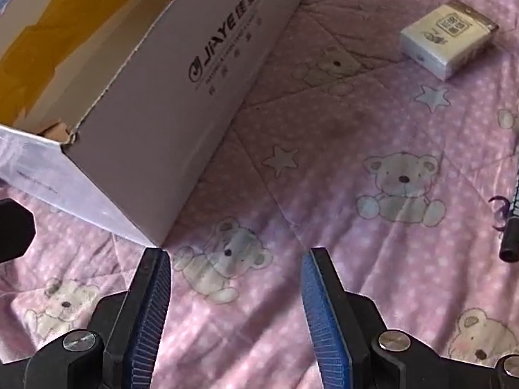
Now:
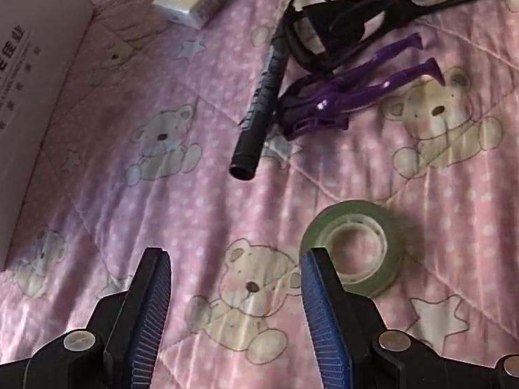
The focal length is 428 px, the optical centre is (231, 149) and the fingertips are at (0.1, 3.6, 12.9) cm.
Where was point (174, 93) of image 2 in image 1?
[416, 138]
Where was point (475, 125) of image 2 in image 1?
out of view
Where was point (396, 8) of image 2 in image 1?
out of view
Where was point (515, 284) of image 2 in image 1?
out of view
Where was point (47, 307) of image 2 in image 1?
[240, 318]
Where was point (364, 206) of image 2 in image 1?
out of view
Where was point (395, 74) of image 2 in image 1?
out of view
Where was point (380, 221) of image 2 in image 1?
out of view
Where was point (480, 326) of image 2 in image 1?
out of view
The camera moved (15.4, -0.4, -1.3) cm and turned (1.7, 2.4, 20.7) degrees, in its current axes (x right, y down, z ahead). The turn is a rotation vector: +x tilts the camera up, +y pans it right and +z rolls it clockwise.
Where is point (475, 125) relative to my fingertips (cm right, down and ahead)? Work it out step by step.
Same point in image 1: out of view, so can't triangulate
Estimated depth ≈ 19.0 cm
Right of the camera ≈ 12.3 cm
Down from the camera ≈ -1.2 cm
From the fingertips = (right, down, depth) - fingertips = (12.3, -1.2, 19.0) - (0.1, 3.6, 12.9) = (12.2, -4.8, 6.1) cm
Between the fingers? no
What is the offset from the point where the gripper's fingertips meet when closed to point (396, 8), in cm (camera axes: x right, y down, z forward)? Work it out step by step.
Same point in image 1: out of view, so can't triangulate
Estimated depth ≈ 23.1 cm
Right of the camera ≈ 9.8 cm
Down from the camera ≈ -8.4 cm
From the fingertips = (right, down, depth) - fingertips = (9.8, -8.4, 23.1) - (0.1, 3.6, 12.9) = (9.7, -12.0, 10.2) cm
Between the fingers? no
